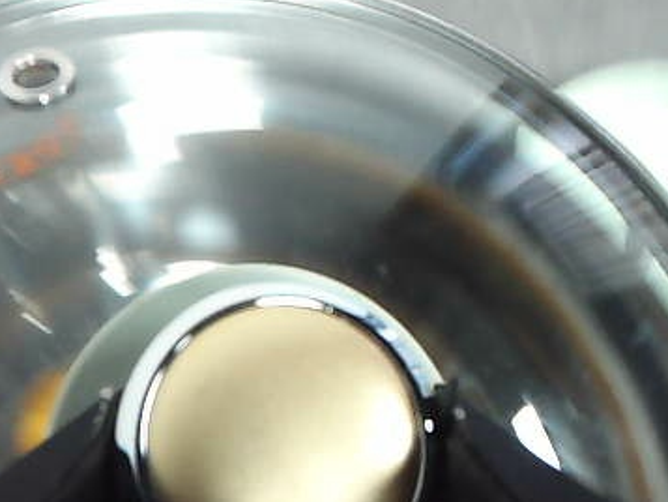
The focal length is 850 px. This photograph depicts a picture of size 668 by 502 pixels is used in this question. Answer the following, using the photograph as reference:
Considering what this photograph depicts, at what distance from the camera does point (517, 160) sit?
7.75 inches

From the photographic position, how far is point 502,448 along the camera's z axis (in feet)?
0.358

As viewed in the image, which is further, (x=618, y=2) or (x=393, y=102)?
(x=618, y=2)

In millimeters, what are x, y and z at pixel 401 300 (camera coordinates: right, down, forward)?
(15, 11, 192)

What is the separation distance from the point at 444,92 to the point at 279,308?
3.91 inches

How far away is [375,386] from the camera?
11.6cm

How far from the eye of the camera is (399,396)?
0.116 meters

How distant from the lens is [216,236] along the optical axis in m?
0.189

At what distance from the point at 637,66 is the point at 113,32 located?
33.1 centimetres

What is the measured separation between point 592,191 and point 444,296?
40mm

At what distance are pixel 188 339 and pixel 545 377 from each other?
9.6cm

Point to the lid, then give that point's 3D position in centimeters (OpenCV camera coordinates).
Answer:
(229, 169), at (-2.4, -1.9, 19.3)

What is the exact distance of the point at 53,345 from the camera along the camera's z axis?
6.96 inches

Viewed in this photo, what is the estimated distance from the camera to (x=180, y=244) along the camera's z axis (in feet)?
0.616

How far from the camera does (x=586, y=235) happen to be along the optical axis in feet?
0.626

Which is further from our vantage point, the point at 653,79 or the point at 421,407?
the point at 653,79

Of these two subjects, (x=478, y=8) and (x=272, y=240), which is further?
(x=478, y=8)

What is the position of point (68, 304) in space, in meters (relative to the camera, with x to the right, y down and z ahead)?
(-0.057, 0.012, 0.180)
